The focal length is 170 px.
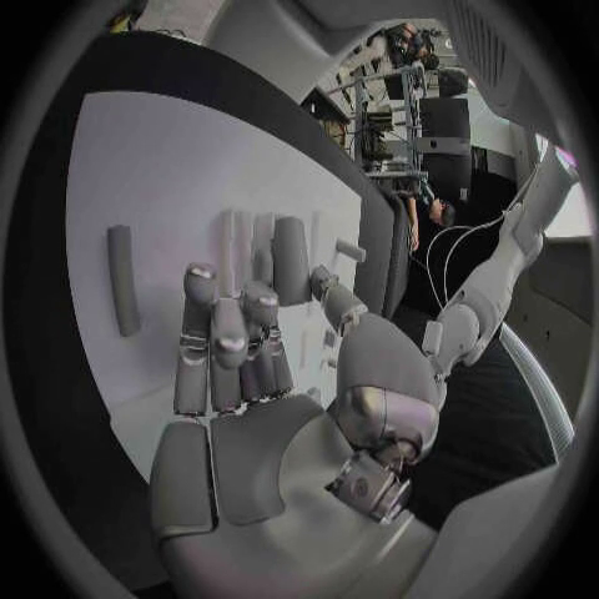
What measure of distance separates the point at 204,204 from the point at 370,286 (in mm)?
439

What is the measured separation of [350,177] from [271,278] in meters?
0.221

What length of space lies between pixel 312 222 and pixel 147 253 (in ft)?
0.548

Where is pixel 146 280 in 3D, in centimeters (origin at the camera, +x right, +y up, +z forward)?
(-9.5, 0.9, 8.2)

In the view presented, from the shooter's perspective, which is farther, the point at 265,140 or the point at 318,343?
the point at 318,343

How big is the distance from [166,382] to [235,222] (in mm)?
114

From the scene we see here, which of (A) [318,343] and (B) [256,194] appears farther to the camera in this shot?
(A) [318,343]

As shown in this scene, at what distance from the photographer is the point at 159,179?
0.074 meters

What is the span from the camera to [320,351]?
0.265 m

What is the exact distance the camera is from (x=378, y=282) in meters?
0.524

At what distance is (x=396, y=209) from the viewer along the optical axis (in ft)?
2.609

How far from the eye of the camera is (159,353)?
9.5cm

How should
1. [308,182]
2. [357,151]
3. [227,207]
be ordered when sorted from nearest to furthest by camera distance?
[227,207], [308,182], [357,151]

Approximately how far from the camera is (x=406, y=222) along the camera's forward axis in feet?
3.184

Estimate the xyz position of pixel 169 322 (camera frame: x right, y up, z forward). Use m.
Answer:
(-0.089, -0.014, 0.098)

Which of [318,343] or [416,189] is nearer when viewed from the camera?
[318,343]

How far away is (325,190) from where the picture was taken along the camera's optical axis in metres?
0.201

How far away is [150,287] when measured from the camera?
0.085 metres

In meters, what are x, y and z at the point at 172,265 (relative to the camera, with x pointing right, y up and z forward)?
(-0.082, 0.018, 0.094)

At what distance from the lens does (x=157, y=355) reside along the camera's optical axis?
0.094m

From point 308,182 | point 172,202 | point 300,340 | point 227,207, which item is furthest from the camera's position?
point 300,340

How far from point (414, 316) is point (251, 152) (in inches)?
101.15

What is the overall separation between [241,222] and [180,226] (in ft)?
0.153
